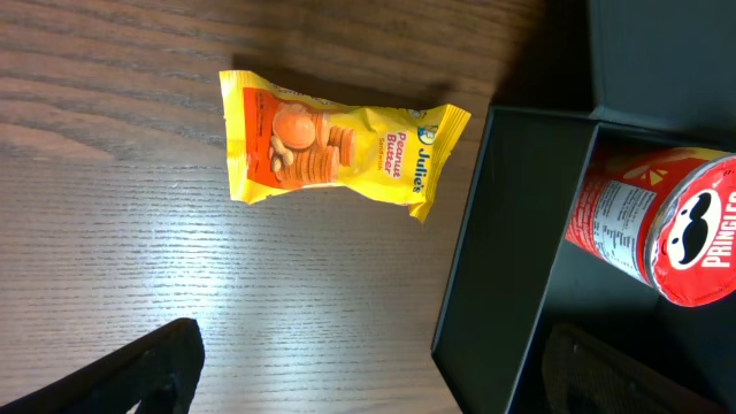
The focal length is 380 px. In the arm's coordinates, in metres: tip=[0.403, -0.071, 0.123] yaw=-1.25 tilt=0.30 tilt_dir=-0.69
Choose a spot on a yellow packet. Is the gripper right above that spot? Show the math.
Yellow packet: pixel (307, 143)
Where the gripper would land: (310, 198)
Error right in the picture: about -0.004 m
Error up in the picture: about 0.037 m
Picture right, in the arm's axes = (cos(yaw), sin(yaw)) = (cos(-1.25), sin(-1.25)) = (0.315, -0.949)
Picture up, in the arm's axes = (-sin(yaw), cos(yaw)) = (0.949, 0.315)
Move = error right * picture right + error up * picture up = -0.004 * (0.315, -0.949) + 0.037 * (0.949, 0.315) = (0.034, 0.015) m
Goal = tip + move = (0.403, -0.071) + (0.034, 0.015) = (0.437, -0.056) m
Length of the move = sqrt(0.034^2 + 0.015^2) = 0.037 m
Lined up (within 0.02 m)? 0.037 >= 0.02, so no
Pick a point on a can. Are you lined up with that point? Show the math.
Can: pixel (652, 222)
Where the gripper would land: (310, 198)
Error right in the picture: about 0.135 m
Error up in the picture: about 0.009 m, after correcting for the viewing angle (in raw pixels, the point is below the landing spot)
Picture right, in the arm's axes = (cos(yaw), sin(yaw)) = (cos(-1.25), sin(-1.25)) = (0.315, -0.949)
Picture up, in the arm's axes = (-sin(yaw), cos(yaw)) = (0.949, 0.315)
Move = error right * picture right + error up * picture up = 0.135 * (0.315, -0.949) + 0.009 * (0.949, 0.315) = (0.051, -0.125) m
Goal = tip + move = (0.403, -0.071) + (0.051, -0.125) = (0.454, -0.196) m
Length of the move = sqrt(0.051^2 + (-0.125)^2) = 0.135 m
Lined up (within 0.02 m)? 0.135 >= 0.02, so no
